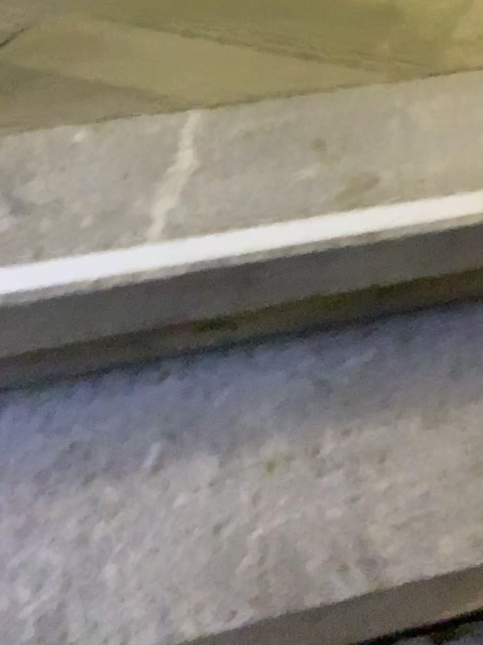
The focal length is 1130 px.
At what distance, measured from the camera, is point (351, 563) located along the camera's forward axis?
1.11 metres

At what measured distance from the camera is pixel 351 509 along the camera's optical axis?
3.79 ft

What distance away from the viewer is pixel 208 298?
4.08 ft

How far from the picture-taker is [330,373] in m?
1.32

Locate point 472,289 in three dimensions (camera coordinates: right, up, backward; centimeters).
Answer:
(29, 4, -142)

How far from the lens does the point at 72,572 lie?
3.55 ft

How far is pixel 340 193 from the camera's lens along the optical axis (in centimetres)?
134

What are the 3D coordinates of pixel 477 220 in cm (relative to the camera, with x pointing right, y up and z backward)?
(27, 12, -131)

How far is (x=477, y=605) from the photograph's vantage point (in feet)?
3.86

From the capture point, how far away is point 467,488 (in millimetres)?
1181

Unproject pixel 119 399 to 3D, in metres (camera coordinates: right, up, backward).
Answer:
(-0.14, -0.08, -1.27)

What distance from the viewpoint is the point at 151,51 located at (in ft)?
5.39
